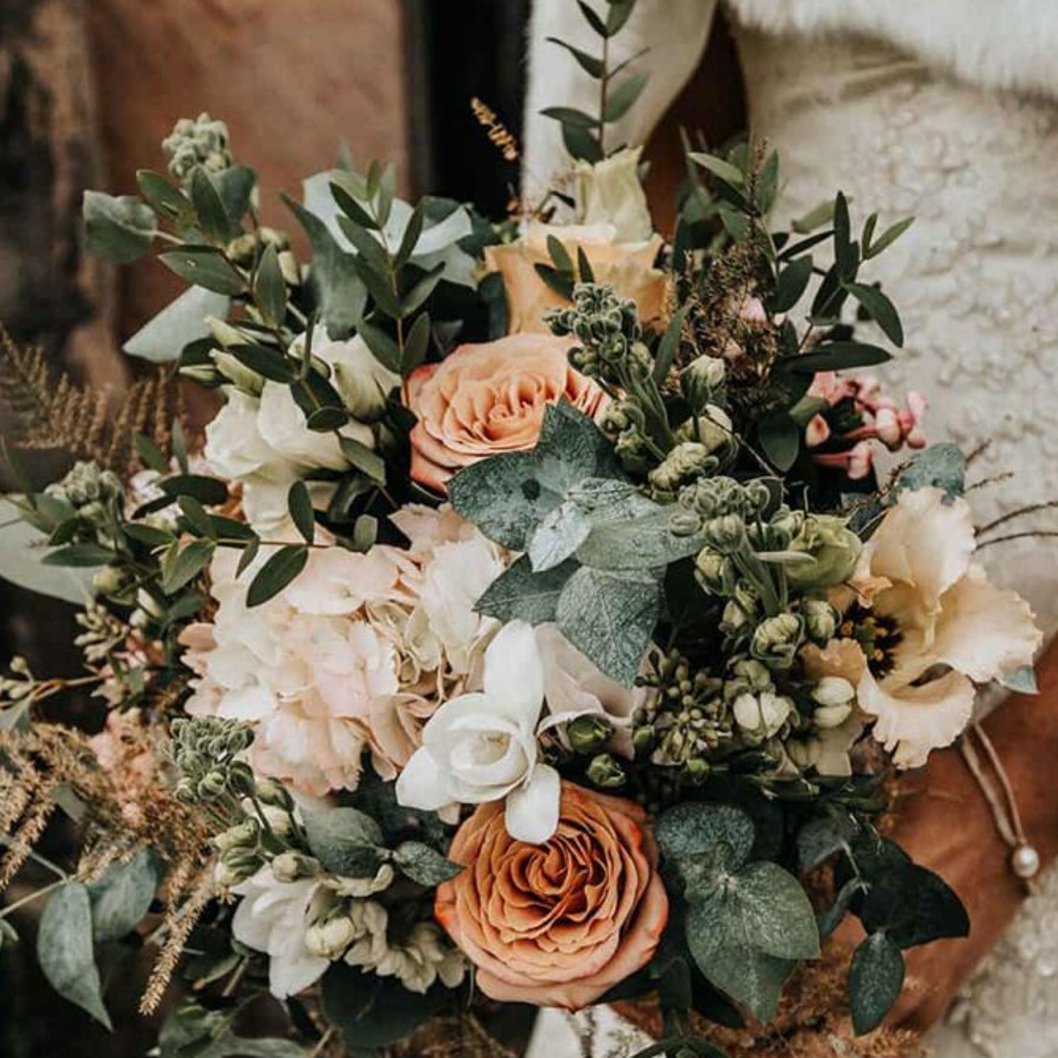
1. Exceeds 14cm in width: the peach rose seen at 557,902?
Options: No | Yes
No
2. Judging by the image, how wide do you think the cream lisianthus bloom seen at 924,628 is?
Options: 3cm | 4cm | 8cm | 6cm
8cm
